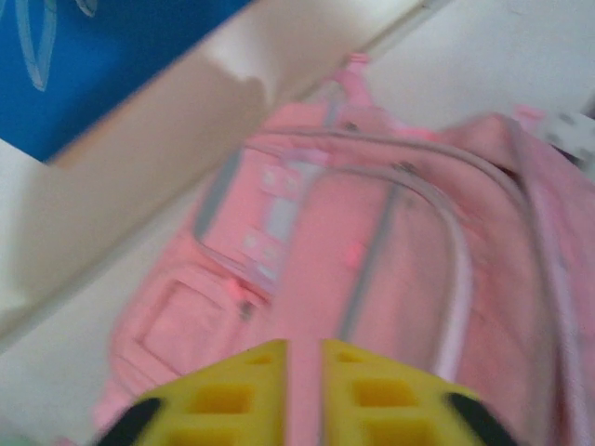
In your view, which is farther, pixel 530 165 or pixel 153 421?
pixel 530 165

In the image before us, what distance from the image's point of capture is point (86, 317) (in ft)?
1.472

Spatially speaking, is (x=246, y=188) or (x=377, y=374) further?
(x=246, y=188)

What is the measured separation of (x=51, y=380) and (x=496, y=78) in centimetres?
61.2

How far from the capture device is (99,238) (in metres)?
0.481

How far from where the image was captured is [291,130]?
0.376 meters

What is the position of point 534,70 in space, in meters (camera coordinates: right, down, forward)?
(0.248, -0.160, 0.380)

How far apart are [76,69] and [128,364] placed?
28.0 cm

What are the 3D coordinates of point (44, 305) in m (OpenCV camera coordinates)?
(-0.340, 0.111, 0.484)

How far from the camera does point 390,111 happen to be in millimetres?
420

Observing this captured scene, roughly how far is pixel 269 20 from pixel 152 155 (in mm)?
206

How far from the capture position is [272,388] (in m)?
0.067

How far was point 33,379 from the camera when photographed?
43.7 centimetres

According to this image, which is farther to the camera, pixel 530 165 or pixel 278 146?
pixel 278 146

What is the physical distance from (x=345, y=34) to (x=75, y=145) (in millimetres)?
345

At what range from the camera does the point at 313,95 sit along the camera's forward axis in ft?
1.574

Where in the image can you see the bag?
(372, 242)

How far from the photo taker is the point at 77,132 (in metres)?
0.376
